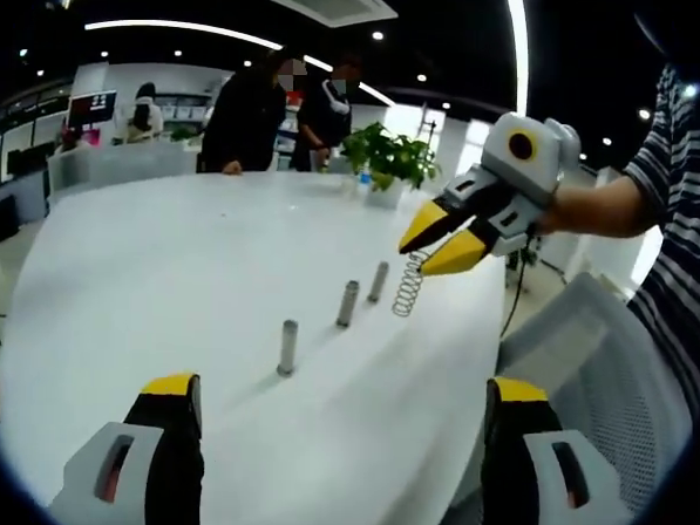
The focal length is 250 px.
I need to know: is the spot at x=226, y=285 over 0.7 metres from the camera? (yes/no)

No

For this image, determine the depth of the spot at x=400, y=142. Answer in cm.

I'd say 90.7 centimetres.

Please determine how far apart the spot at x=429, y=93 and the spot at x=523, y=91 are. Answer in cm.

Approximately 197.6 centimetres.

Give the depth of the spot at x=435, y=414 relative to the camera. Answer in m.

About 0.188 metres from the camera.

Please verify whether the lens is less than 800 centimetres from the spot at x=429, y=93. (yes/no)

Yes

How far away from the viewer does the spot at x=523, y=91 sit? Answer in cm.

I'd say 258.2 centimetres.

